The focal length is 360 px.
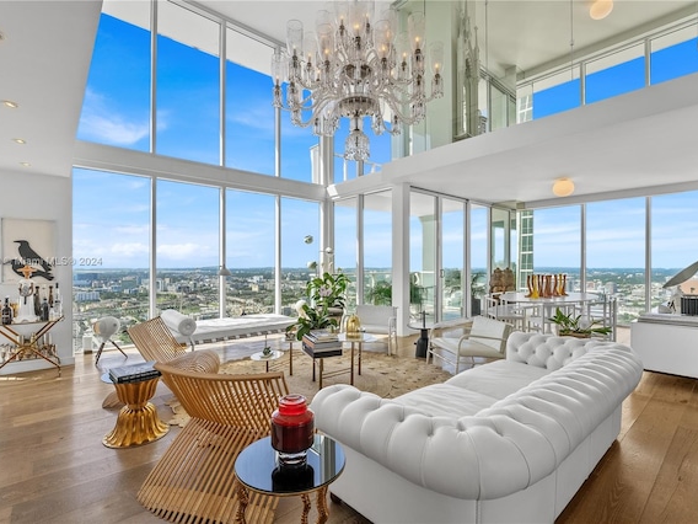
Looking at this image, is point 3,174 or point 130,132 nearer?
point 3,174

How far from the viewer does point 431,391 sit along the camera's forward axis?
8.33 ft

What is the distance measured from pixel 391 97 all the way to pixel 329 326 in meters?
2.57

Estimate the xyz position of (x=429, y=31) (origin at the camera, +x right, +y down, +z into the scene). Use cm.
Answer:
(146, -419, 669)

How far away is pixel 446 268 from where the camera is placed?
7696 millimetres

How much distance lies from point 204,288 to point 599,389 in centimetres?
584

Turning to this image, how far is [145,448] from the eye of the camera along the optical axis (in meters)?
2.60

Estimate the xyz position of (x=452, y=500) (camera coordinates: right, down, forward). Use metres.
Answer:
(0.40, 0.92, 1.42)

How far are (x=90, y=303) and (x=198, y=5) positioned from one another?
5389 mm

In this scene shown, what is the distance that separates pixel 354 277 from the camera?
790cm

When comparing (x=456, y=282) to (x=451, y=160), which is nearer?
(x=451, y=160)

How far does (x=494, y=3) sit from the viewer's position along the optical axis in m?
6.32

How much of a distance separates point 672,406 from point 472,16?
6.49m

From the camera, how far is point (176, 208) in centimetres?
609

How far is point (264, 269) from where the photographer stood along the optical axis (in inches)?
286

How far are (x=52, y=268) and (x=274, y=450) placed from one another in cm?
502

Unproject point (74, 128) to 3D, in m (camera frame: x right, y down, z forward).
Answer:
(-2.48, -1.20, 3.22)

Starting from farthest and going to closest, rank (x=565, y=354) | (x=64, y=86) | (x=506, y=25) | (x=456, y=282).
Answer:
1. (x=456, y=282)
2. (x=506, y=25)
3. (x=565, y=354)
4. (x=64, y=86)

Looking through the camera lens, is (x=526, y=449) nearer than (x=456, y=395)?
Yes

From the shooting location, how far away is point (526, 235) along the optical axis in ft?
29.5

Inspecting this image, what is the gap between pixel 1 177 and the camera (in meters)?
4.40

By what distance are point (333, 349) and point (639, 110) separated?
12.7 feet

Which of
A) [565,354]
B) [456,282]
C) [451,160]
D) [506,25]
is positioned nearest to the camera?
[565,354]
